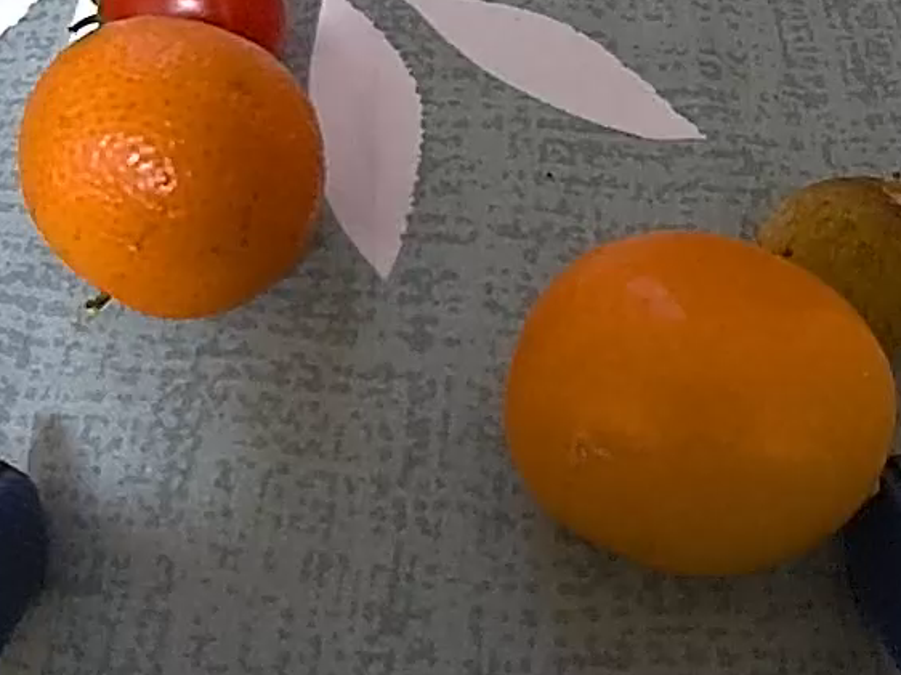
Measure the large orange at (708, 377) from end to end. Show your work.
Real size ≈ 3.4 cm
Edge pixels: (647, 563), (753, 245)
Size in the image = √((753 − 647)² + (563 − 245)²) = 335 px
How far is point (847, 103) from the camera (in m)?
0.148
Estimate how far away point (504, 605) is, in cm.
10.4
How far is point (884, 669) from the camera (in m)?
0.097
